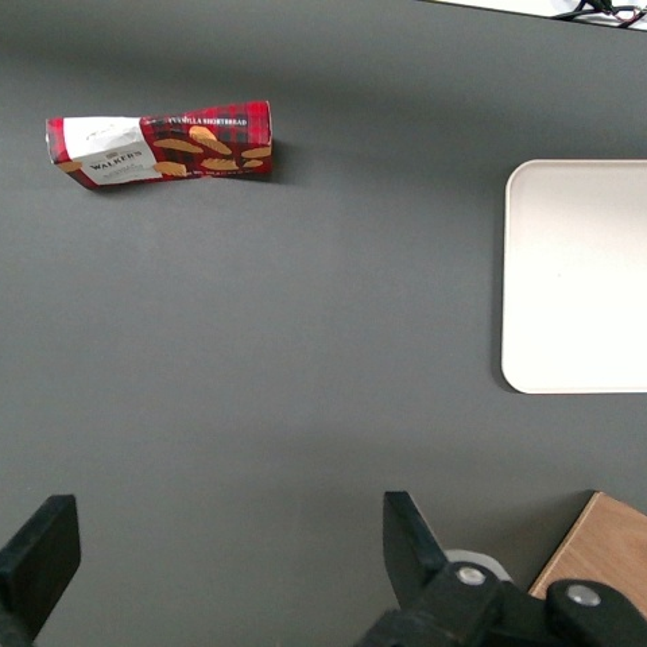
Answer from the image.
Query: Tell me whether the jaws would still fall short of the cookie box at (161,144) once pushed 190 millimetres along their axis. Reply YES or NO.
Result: YES.
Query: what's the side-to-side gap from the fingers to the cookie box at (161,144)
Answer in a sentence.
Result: To be in line with the cookie box at (161,144), the fingertips should slide 0.089 metres to the left.
